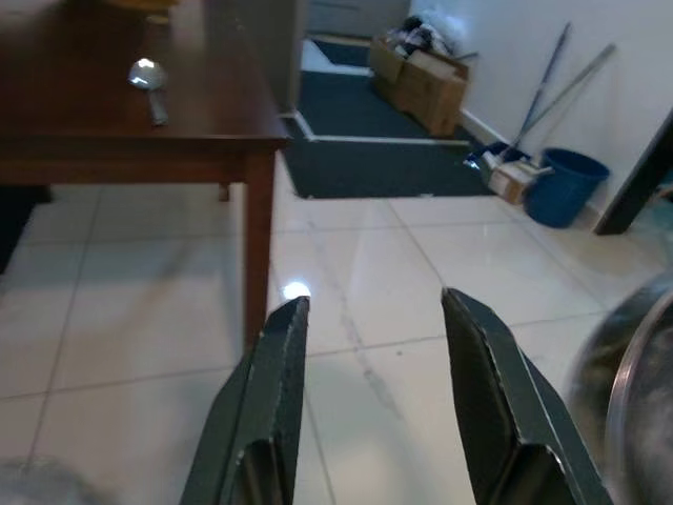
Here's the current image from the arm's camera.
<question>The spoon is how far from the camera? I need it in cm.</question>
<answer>57.2 cm.</answer>
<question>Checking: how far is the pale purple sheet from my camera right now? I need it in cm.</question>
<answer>No pale purple sheet visible.</answer>
